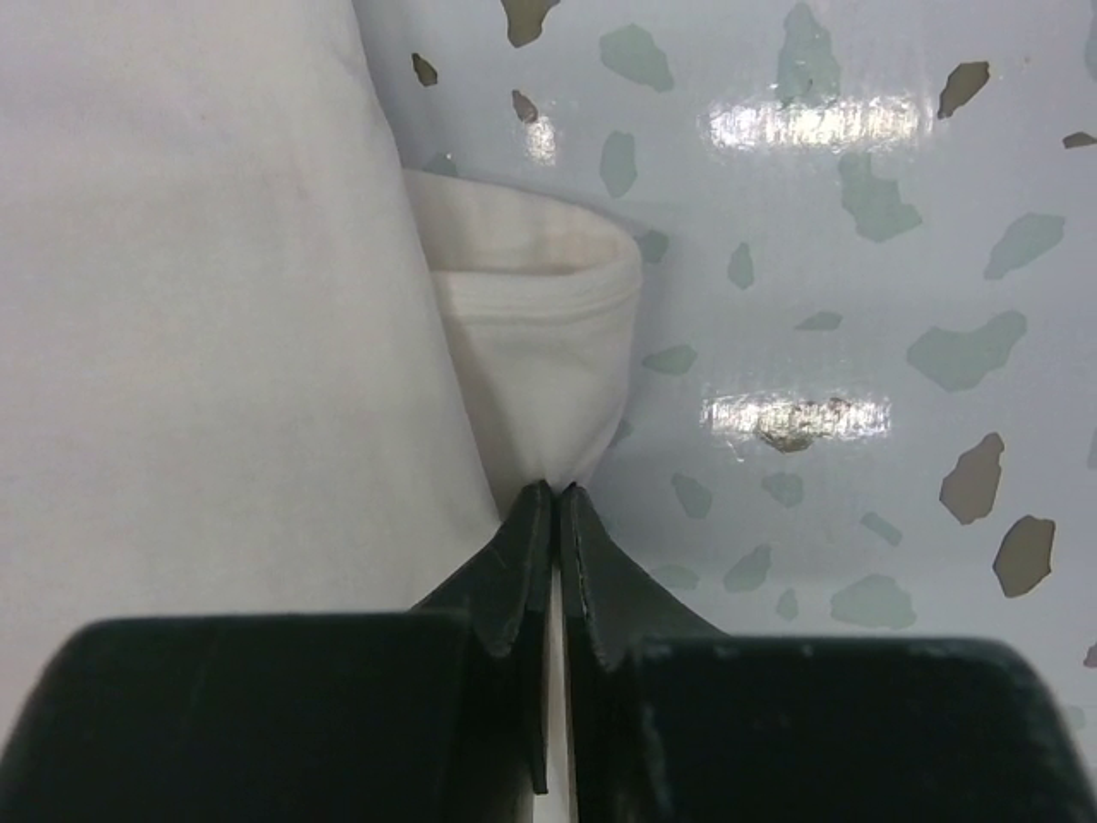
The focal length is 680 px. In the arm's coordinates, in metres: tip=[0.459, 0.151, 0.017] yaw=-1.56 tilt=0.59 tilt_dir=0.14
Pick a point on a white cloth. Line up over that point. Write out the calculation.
White cloth: pixel (237, 432)
Where the gripper would land: (557, 497)
Error right in the picture ≈ -0.066 m
Error up in the picture ≈ 0.019 m
Picture right, in the arm's axes = (cos(yaw), sin(yaw)) = (cos(-1.56), sin(-1.56)) = (0.011, -1.000)
Picture up, in the arm's axes = (-sin(yaw), cos(yaw)) = (1.000, 0.011)
Move = error right × picture right + error up × picture up = -0.066 × (0.011, -1.000) + 0.019 × (1.000, 0.011) = (0.018, 0.066) m
Goal = tip + move = (0.459, 0.151) + (0.018, 0.066) = (0.477, 0.217) m
Length of the move = √(0.018² + 0.066²) = 0.068 m
Lined up to begin with (within 0.02 m)? 0.068 ≥ 0.02, so no
